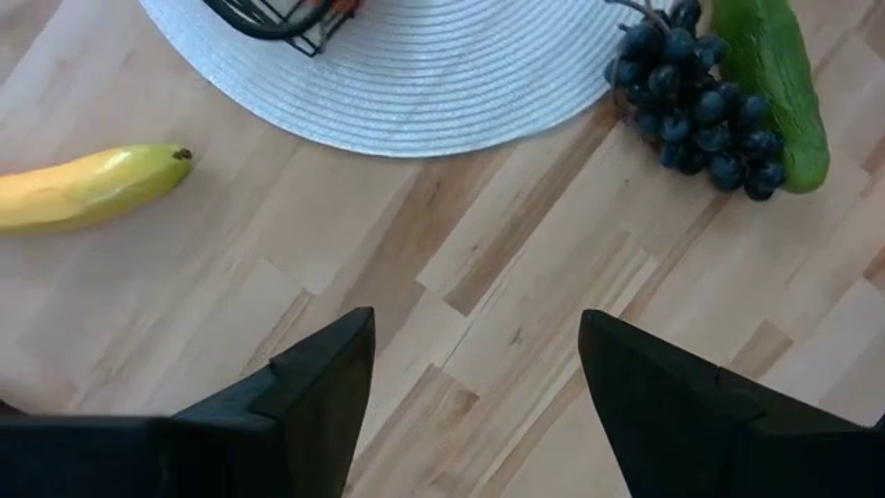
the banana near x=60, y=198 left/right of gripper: left
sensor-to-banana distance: 24.5 cm
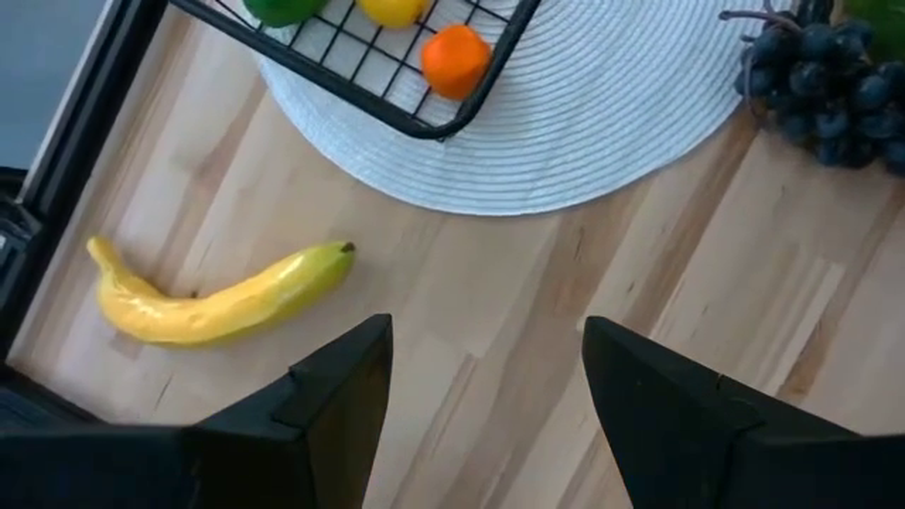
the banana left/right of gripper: left
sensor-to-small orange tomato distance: 27.5 cm
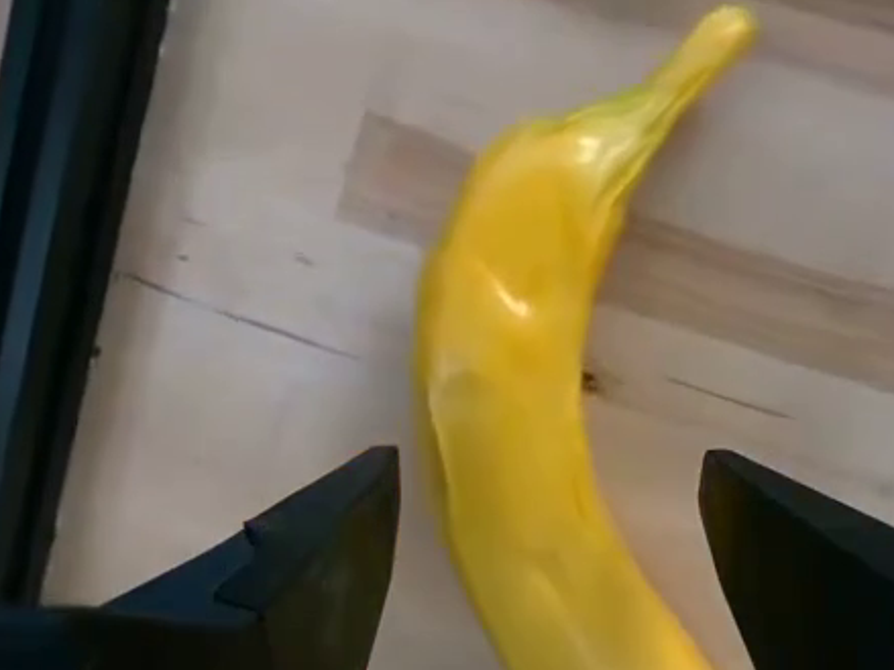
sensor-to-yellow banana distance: 11.7 cm
